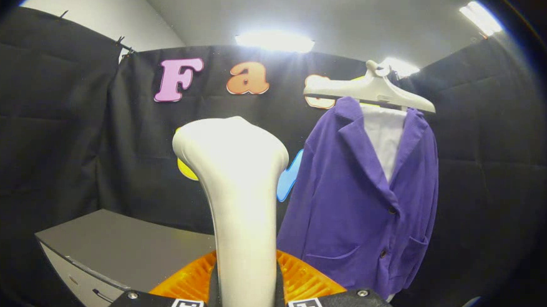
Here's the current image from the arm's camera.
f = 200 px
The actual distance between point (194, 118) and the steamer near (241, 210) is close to one hundred centimetres.
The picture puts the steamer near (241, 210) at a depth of eleven centimetres.
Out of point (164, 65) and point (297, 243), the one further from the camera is point (164, 65).
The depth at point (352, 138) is forty centimetres.
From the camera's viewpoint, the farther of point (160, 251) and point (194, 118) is point (194, 118).
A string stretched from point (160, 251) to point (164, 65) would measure one hundred fourteen centimetres.
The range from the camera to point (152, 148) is ninety-four centimetres.
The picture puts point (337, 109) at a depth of forty-four centimetres.
